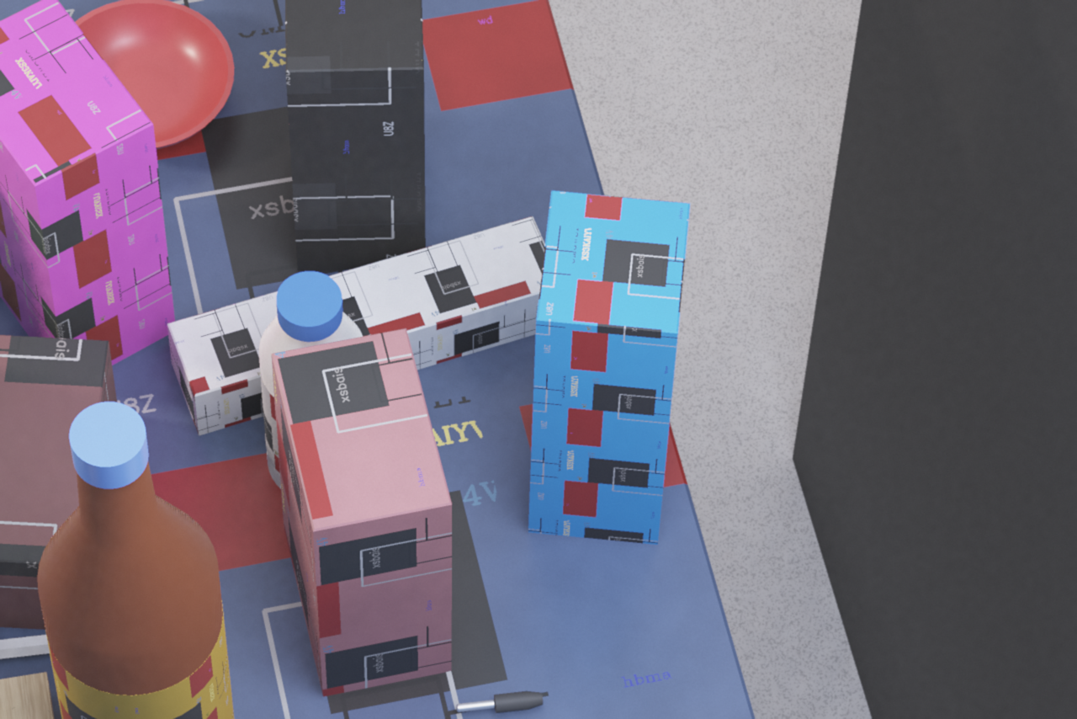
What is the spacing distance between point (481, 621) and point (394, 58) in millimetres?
269

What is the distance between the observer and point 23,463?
1.764 meters

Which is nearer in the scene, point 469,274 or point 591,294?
point 591,294

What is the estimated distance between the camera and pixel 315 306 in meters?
1.722

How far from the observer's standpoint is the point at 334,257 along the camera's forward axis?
74.50 inches

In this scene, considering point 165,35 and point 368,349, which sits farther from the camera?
point 165,35

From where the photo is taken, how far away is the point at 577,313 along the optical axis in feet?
5.466

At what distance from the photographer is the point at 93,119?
5.687 feet

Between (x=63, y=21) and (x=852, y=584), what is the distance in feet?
3.168

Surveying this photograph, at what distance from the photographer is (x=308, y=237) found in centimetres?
187.6

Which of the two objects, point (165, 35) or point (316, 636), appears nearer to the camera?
point (316, 636)

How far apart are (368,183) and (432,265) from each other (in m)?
0.054

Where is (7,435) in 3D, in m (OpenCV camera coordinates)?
(-0.248, 0.036, 1.771)

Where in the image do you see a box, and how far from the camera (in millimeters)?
(605, 365), 1691 millimeters

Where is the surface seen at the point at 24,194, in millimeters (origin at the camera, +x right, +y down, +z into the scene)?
(-235, -75, 1739)

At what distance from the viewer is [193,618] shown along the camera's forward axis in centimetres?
158.1

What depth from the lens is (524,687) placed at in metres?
1.781

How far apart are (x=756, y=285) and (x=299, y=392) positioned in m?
1.127
